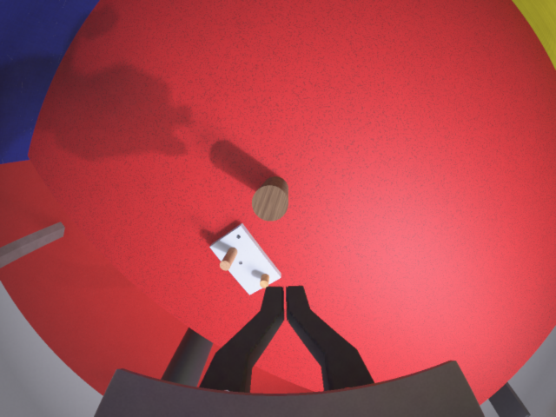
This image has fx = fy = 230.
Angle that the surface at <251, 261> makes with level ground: 0 degrees
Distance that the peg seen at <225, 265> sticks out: 4 cm
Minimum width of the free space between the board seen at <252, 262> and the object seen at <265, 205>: 4 cm
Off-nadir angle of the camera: 14 degrees
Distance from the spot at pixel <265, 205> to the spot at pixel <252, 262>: 11 cm
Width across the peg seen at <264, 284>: 1 cm
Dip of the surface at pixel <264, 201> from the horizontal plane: 0 degrees
